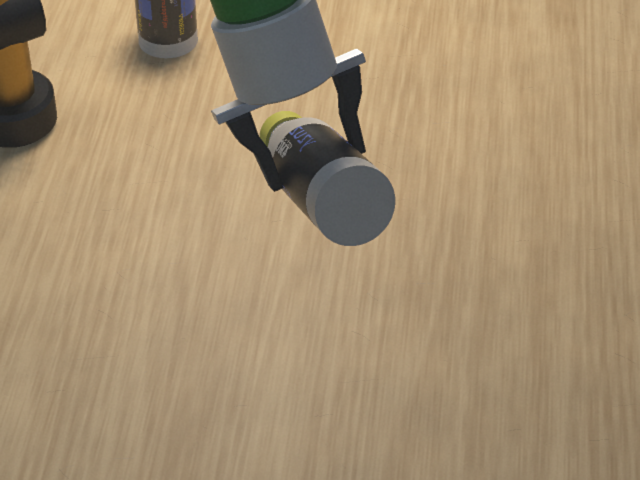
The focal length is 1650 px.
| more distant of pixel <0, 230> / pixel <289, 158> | pixel <0, 230> |
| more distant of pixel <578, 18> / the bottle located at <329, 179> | pixel <578, 18> |
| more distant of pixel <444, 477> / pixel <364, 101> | pixel <364, 101> |
